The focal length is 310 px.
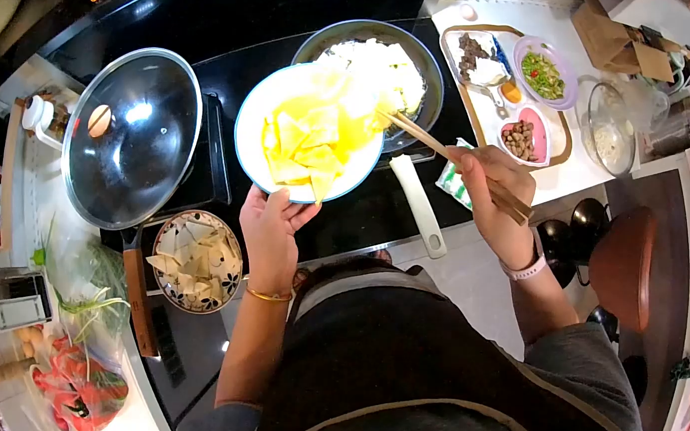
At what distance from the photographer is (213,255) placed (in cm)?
55.6

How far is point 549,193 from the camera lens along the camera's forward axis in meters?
0.61

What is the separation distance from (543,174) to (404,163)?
15.20 inches

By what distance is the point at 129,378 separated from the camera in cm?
52.3

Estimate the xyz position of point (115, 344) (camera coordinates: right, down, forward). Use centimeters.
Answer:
(-51.5, 29.8, 50.5)

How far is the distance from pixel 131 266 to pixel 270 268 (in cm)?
27.0

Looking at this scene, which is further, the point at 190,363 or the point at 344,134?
the point at 190,363

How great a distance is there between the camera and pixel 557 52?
57.7 centimetres

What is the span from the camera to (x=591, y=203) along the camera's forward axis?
4.236 feet

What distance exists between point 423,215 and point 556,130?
18.38 inches

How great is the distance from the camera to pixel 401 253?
1.32 metres

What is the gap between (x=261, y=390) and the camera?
1.061 feet

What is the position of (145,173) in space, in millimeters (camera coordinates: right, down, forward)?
(-394, -80, 512)

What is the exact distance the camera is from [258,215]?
347 millimetres

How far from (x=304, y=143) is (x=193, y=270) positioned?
35.3 centimetres

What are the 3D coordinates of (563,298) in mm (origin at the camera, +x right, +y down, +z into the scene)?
(278, 109, 309)

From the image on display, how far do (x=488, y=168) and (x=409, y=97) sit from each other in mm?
323

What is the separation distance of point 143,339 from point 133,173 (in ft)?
1.05

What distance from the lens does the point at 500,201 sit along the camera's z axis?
0.25 metres

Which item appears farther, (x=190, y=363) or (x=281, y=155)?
(x=190, y=363)
